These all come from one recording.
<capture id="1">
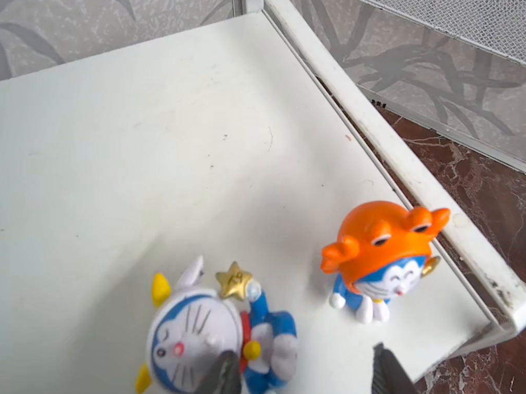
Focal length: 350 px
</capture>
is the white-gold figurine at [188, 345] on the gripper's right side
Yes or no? no
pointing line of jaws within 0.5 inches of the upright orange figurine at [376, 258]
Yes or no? no
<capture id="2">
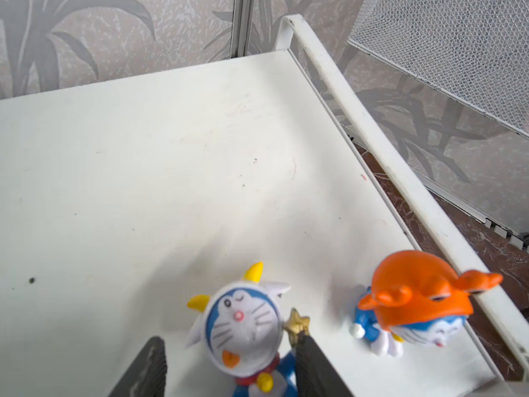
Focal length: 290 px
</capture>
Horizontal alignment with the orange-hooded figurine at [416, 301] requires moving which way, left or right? right
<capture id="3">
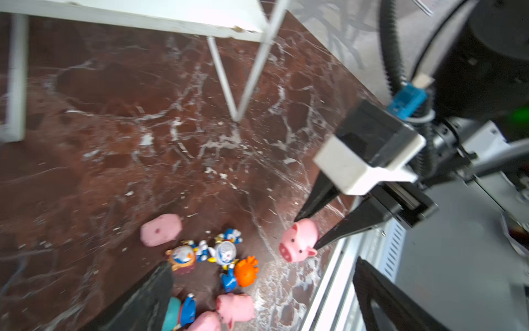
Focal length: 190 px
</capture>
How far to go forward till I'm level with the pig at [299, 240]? 2.5 inches
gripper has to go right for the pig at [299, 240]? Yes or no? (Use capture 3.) yes
